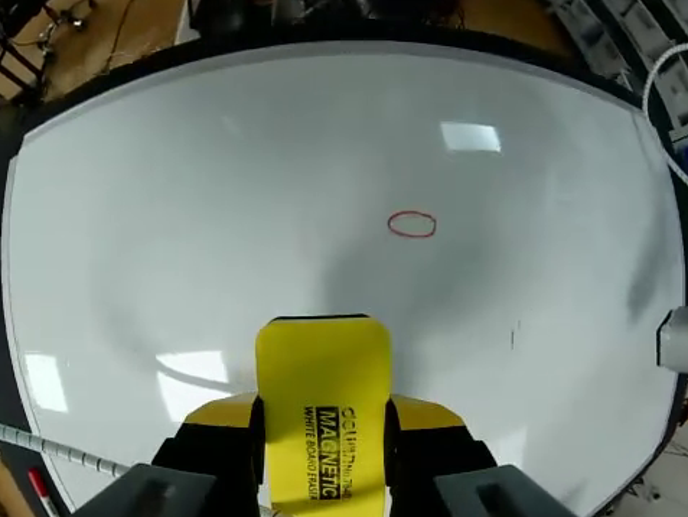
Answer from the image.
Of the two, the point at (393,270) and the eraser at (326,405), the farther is the point at (393,270).
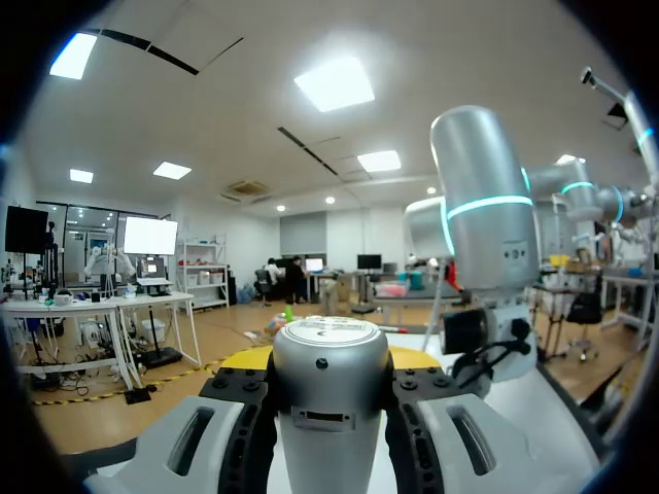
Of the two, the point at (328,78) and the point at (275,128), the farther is the point at (275,128).
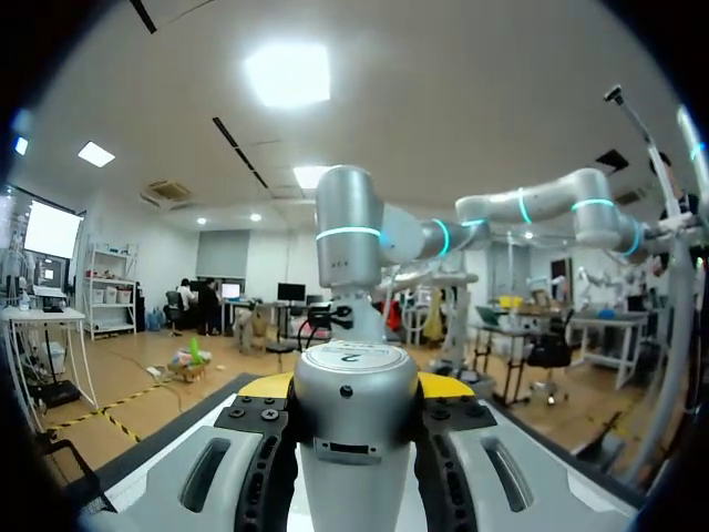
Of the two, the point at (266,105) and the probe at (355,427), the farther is the point at (266,105).
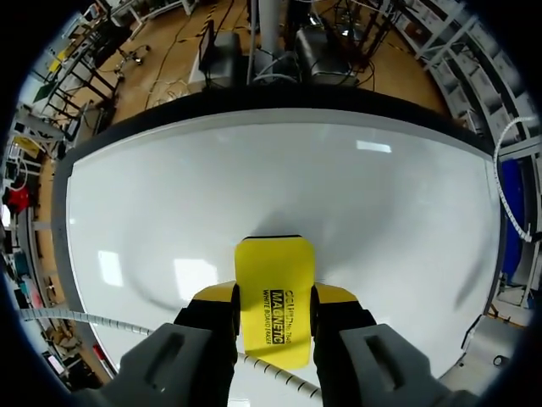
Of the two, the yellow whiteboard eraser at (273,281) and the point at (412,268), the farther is the point at (412,268).
